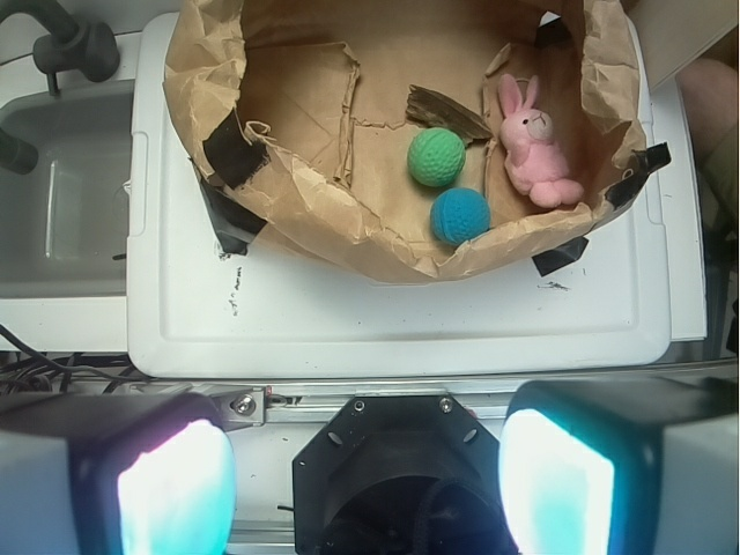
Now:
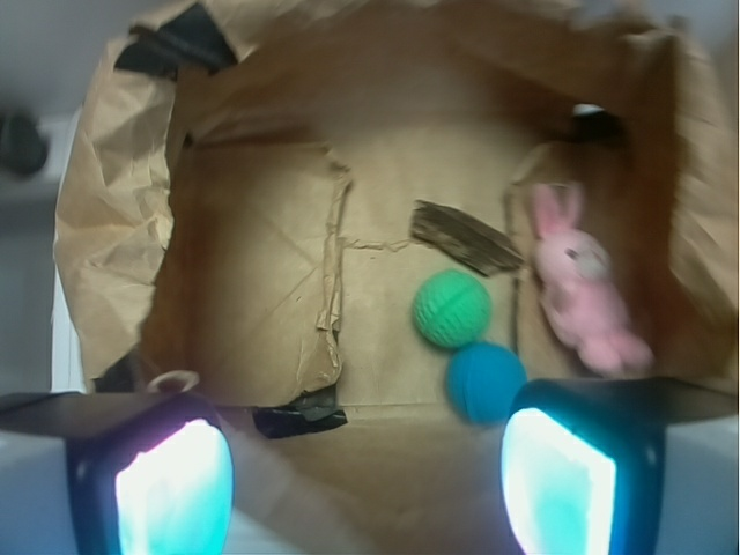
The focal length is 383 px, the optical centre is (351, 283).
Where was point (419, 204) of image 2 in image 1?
[411, 88]
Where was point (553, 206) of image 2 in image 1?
[515, 91]
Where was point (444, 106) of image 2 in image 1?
[434, 19]
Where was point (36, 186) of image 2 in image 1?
[113, 83]
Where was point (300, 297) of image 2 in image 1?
[321, 160]
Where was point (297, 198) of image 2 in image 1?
[320, 87]
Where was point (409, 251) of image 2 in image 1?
[405, 129]
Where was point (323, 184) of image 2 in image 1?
[340, 76]
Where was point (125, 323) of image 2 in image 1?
[224, 104]
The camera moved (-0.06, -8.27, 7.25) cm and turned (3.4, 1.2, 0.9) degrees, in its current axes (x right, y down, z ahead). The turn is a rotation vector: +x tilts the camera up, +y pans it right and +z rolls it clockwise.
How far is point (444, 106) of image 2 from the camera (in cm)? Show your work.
Match in image 1: (434, 19)
Lens distortion: too large to triangulate
Estimated depth ≈ 22.8 cm
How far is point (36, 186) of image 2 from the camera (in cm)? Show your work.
Match in image 1: (113, 83)
Lens distortion: too large to triangulate
Estimated depth ≈ 24.9 cm
